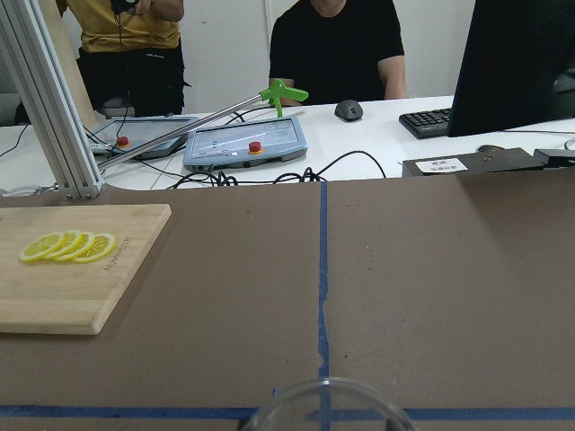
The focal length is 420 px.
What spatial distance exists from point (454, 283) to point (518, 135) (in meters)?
0.700

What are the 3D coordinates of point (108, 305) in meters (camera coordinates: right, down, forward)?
(-0.198, 0.101, 0.456)

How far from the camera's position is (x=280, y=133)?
41.79 inches

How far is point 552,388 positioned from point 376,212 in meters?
0.300

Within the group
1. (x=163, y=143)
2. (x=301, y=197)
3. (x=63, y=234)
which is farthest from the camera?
(x=163, y=143)

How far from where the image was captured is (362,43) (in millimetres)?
1433

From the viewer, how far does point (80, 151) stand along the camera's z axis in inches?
25.20

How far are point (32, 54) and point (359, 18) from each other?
1131 millimetres

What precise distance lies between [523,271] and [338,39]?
1194mm

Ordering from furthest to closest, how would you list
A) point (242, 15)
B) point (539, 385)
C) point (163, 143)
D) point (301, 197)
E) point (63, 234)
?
1. point (242, 15)
2. point (163, 143)
3. point (301, 197)
4. point (63, 234)
5. point (539, 385)

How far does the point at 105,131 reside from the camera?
1.192 meters

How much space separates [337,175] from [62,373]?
645mm

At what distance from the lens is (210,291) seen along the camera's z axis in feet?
1.580

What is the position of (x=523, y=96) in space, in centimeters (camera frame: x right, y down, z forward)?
(38.3, -19.2, 67.6)

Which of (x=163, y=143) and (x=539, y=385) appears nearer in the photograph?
(x=539, y=385)

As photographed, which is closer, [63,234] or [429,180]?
[63,234]

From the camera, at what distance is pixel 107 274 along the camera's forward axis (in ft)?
1.624

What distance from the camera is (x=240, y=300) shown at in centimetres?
46.5

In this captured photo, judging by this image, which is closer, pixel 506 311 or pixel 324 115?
pixel 506 311

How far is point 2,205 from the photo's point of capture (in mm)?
694

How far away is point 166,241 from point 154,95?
106.3 centimetres

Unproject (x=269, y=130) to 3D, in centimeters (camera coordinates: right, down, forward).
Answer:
(-4.8, -21.7, 108.0)

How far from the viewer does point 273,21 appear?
2.303 m
